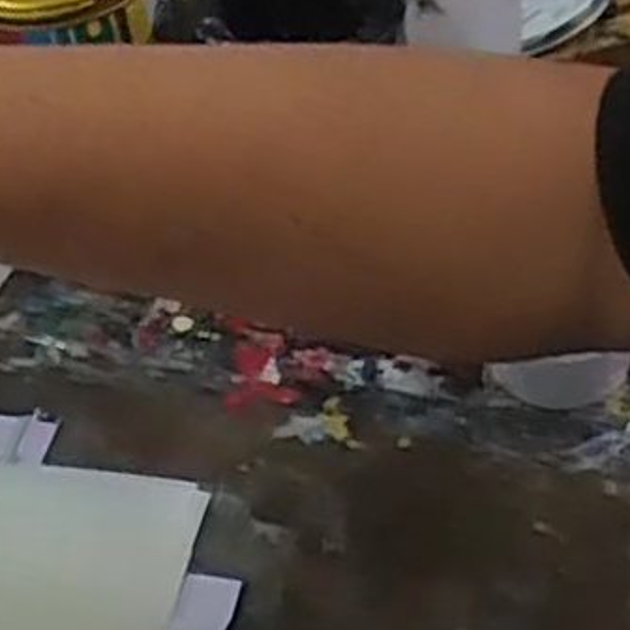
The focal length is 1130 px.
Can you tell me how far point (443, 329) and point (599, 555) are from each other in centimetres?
26.2

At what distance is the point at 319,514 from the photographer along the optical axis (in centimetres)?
56.3

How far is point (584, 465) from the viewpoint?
567 millimetres

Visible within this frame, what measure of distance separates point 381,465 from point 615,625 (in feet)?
0.449

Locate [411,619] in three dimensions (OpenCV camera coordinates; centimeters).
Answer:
(4.5, 13.8, 52.8)

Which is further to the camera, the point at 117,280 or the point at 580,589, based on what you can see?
the point at 580,589

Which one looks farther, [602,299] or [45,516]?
[45,516]

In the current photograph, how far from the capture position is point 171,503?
569mm

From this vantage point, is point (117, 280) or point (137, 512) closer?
point (117, 280)

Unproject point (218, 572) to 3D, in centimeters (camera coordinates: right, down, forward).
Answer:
(-4.4, 11.9, 54.8)

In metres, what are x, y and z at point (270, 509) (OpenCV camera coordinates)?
(-0.020, 0.094, 0.567)

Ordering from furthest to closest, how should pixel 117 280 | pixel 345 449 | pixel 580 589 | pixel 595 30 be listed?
1. pixel 595 30
2. pixel 345 449
3. pixel 580 589
4. pixel 117 280

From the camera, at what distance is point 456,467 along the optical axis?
1.887 ft

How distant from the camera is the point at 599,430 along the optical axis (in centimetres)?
57.8

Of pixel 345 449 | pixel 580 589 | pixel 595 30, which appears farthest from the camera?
pixel 595 30

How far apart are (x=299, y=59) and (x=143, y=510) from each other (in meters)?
0.319

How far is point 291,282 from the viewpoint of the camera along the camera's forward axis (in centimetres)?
30.4

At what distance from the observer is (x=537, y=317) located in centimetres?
31.8

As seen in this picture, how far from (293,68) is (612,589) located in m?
0.328

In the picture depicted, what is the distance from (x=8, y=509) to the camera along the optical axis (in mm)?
572

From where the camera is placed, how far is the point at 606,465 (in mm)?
566
